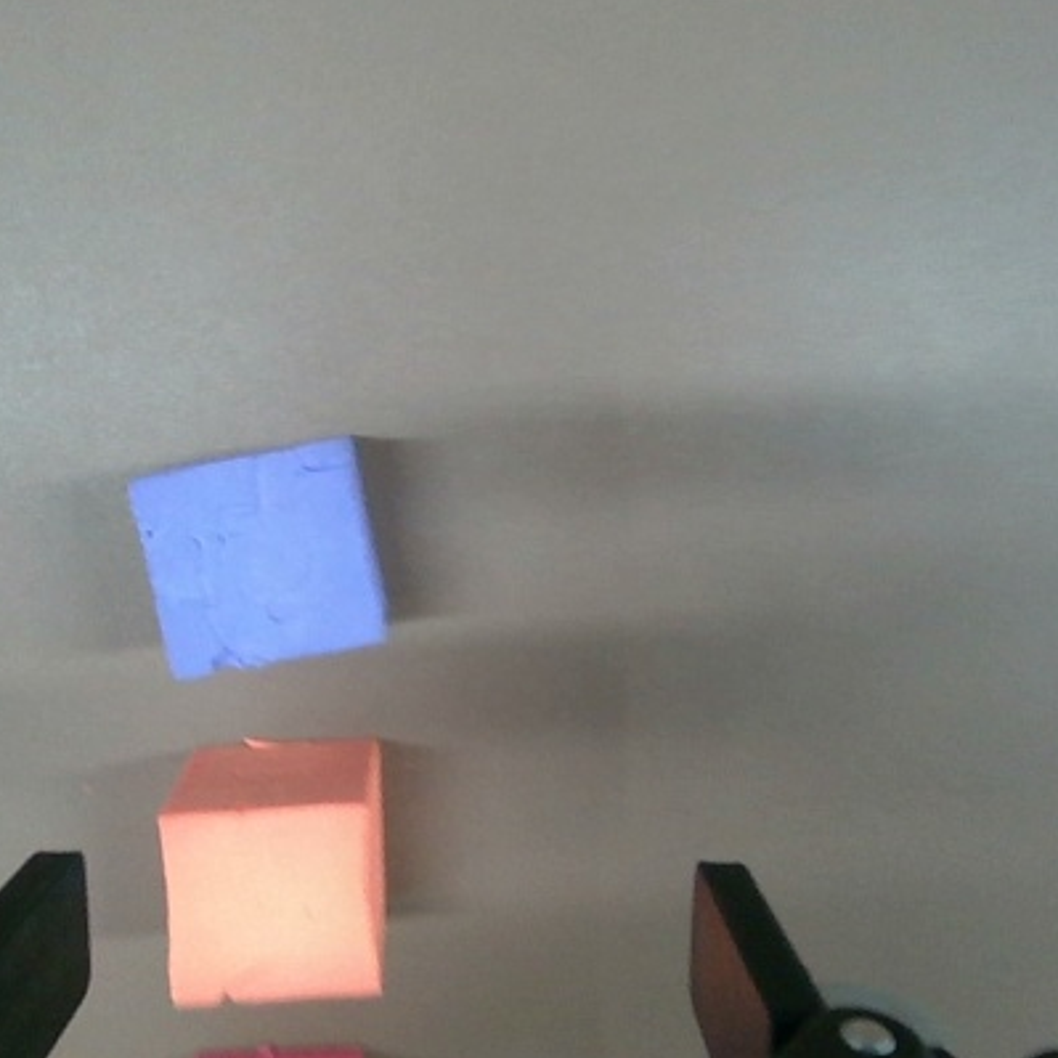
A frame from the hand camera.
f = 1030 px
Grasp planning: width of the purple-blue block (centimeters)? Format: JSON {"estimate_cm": 6.2}
